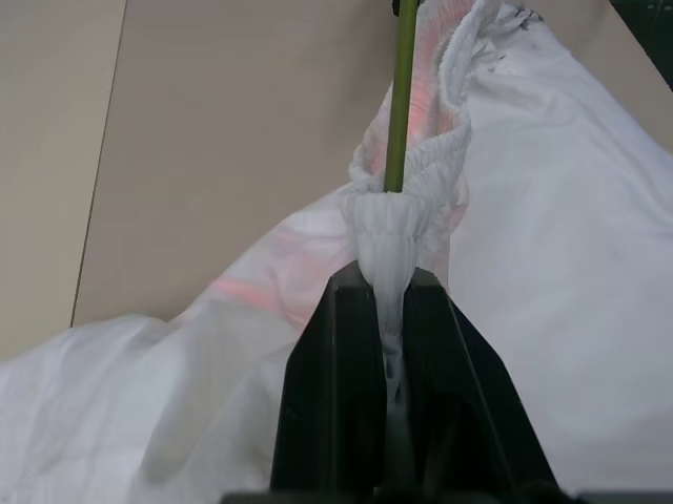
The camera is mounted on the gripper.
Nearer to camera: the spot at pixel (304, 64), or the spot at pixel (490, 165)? spot at pixel (490, 165)
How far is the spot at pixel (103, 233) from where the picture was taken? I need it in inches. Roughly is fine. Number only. 10
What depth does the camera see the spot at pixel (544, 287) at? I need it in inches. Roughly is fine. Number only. 7
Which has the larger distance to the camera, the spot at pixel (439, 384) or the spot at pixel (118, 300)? spot at pixel (118, 300)
